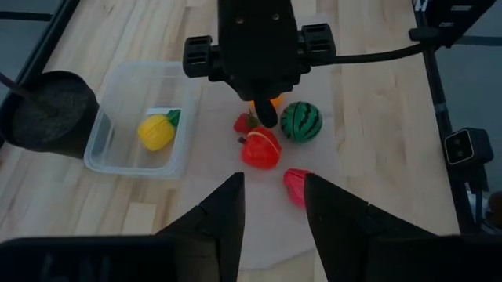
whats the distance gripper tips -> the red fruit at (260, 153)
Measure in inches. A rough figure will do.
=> 10
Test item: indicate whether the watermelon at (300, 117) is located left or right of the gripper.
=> right
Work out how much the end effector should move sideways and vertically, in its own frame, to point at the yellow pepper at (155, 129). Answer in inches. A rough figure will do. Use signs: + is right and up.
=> (-6, -2)
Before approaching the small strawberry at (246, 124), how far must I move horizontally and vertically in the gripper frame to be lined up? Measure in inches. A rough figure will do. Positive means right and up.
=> (-1, -2)
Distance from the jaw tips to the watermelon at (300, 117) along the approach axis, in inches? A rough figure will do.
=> 10
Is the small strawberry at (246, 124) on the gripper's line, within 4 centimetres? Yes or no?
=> no
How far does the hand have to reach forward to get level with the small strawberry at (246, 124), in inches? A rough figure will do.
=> 11
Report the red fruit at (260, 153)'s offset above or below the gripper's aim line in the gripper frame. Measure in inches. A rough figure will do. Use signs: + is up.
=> -3
